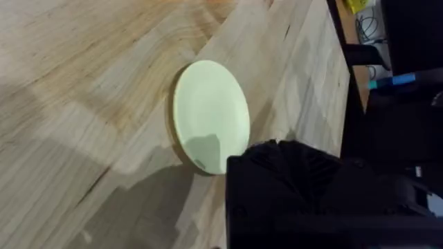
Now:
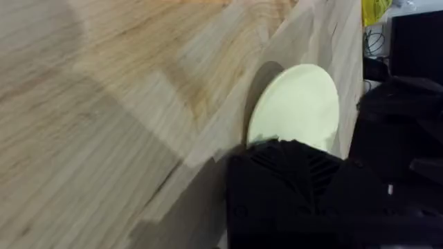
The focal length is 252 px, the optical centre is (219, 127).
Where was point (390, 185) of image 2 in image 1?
[417, 166]
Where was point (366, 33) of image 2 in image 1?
[358, 19]
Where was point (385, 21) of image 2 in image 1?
[373, 4]
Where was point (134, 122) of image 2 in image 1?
[56, 142]
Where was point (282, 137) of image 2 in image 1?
[210, 135]
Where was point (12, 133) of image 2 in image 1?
out of view
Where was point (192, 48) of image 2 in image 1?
[106, 79]
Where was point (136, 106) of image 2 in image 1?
[56, 130]
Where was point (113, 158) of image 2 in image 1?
[41, 170]
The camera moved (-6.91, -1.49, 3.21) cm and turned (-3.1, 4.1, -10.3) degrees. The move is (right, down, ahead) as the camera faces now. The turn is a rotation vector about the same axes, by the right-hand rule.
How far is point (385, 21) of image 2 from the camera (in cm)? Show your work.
Same point in image 1: (373, 4)
Lens distortion: small
Without the rotation = (373, 4) rotated by (3.1, -4.1, 10.3) degrees = (373, 20)
Disparity in x = 373 - 385 = -12 px
Pixels from centre = 373 - 219 = 154 px
Depth = (focal length * move right - pixels from centre * move ahead) / disparity = (252 * (-6.91) - 154 * 3.21) / (-12) = (-1741.32 - 494.34) / (-12) = -2235.66 / (-12) = 186.3 cm
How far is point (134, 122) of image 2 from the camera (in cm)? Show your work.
Same point in image 1: (56, 142)
Lens distortion: small
Without the rotation = (56, 142) rotated by (3.1, -4.1, 10.3) degrees = (30, 96)
Disparity in x = 30 - 134 = -104 px
Pixels from centre = 30 - 219 = -189 px
Depth = (focal length * move right - pixels from centre * move ahead) / disparity = (252 * (-6.91) - (-189) * 3.21) / (-104) = (-1741.32 - (-606.69)) / (-104) = -1134.63 / (-104) = 10.9 cm
